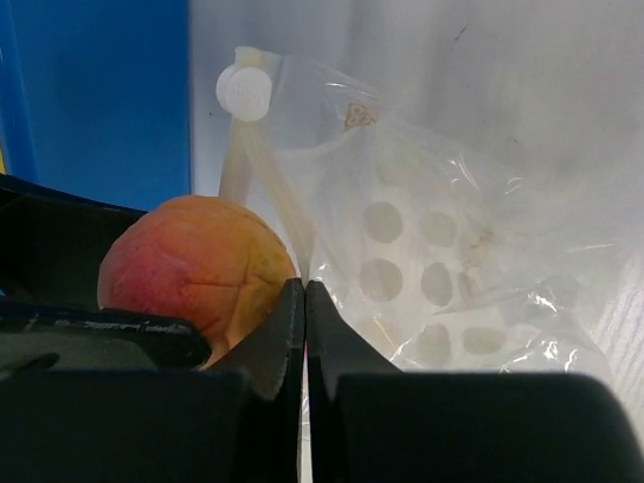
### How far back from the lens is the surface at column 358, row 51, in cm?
22.3 cm

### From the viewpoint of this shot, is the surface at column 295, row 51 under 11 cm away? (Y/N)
N

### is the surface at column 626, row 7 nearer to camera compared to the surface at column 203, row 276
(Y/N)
N

